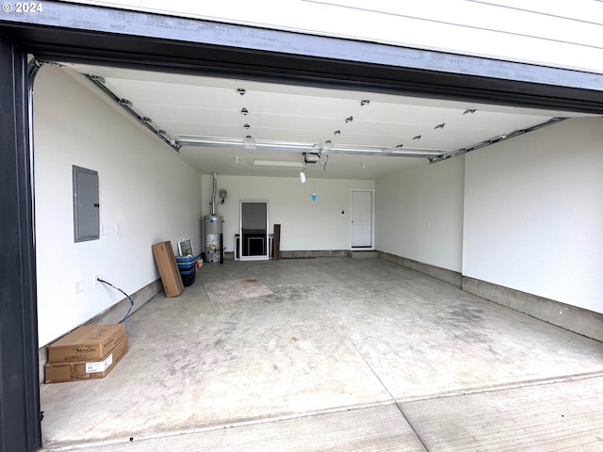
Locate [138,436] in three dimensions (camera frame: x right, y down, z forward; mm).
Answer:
(-960, 1244, 1518)

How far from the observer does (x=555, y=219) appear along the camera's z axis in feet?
10.5

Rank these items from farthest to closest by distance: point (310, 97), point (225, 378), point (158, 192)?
point (158, 192), point (310, 97), point (225, 378)

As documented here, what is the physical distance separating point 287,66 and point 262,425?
2.16m

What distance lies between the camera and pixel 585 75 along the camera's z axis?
1.74m

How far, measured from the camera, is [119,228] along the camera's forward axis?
10.4 ft

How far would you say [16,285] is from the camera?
1209 mm

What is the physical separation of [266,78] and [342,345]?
247cm

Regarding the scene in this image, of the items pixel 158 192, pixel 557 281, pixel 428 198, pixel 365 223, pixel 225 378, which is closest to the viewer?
pixel 225 378

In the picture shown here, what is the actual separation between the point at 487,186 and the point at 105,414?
17.3 feet

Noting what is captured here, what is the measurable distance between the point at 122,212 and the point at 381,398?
345cm

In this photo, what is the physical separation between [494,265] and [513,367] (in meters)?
2.22

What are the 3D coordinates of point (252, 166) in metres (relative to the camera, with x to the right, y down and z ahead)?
(-1.21, -1.46, 6.28)

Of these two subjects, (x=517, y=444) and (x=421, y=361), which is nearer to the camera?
(x=517, y=444)

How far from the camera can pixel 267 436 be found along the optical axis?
1523mm

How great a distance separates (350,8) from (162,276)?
419 centimetres

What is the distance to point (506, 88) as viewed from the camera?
5.60ft

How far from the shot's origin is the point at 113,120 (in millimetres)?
3047

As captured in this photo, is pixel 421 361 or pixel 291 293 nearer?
pixel 421 361

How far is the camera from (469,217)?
4512 mm

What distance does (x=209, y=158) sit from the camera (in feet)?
18.0

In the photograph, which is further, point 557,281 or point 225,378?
point 557,281

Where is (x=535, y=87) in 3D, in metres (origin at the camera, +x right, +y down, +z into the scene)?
(1.54, -0.91, 1.69)
